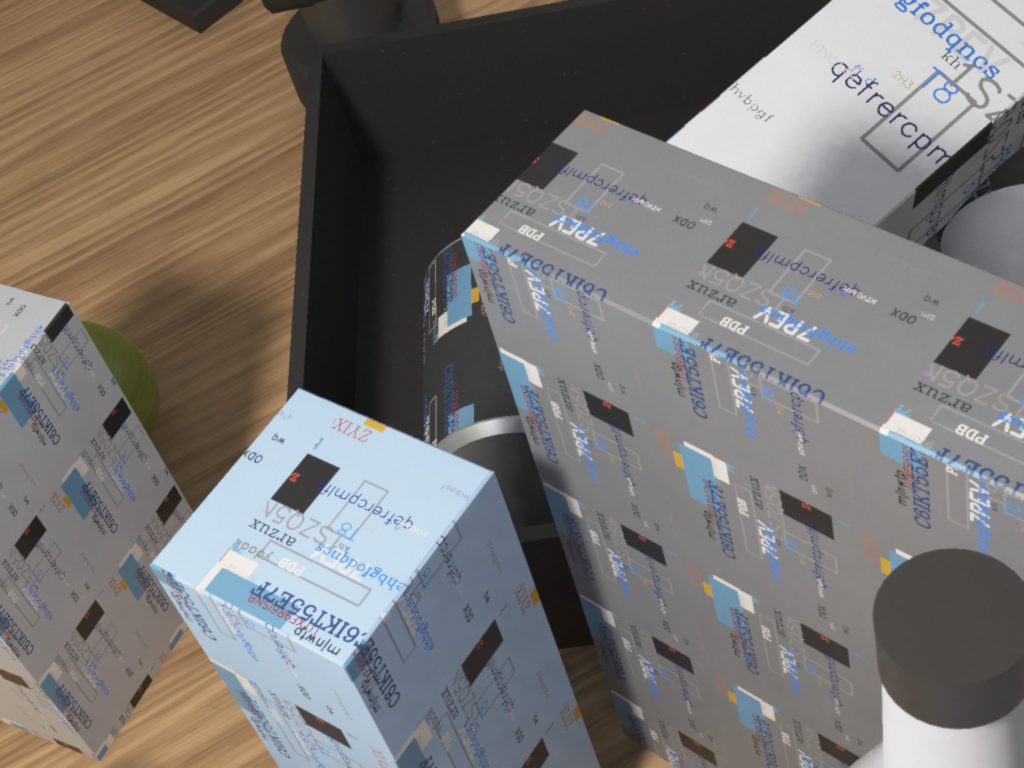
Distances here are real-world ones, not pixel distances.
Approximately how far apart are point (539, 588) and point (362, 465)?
18.2 cm

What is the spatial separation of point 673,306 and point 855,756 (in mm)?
181

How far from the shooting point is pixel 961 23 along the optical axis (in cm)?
67.5

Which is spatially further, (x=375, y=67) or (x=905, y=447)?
(x=375, y=67)

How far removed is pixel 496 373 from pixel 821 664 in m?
0.225

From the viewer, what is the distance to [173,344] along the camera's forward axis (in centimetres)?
85.8

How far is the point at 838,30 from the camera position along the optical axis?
0.681 meters

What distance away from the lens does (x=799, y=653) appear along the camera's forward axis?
521 mm

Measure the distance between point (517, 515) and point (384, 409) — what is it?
102mm

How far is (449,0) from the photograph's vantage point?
981 mm

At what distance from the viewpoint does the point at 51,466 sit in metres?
0.650

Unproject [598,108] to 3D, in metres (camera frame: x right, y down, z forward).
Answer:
(0.042, -0.134, 0.883)

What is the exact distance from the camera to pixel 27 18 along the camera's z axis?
1051 millimetres

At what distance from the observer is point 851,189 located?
658 millimetres

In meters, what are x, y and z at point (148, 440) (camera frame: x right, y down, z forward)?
(-0.140, 0.022, 0.698)

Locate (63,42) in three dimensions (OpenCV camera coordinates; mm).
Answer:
(-254, -194, 1029)

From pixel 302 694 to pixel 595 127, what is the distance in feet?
0.585

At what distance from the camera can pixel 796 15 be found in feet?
2.767

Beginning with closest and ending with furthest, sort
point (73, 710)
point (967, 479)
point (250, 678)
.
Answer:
point (967, 479), point (250, 678), point (73, 710)

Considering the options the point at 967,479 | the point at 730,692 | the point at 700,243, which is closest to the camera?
the point at 967,479

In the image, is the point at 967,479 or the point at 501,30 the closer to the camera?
the point at 967,479

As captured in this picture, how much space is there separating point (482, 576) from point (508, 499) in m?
0.206

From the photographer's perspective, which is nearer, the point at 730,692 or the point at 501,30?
the point at 730,692
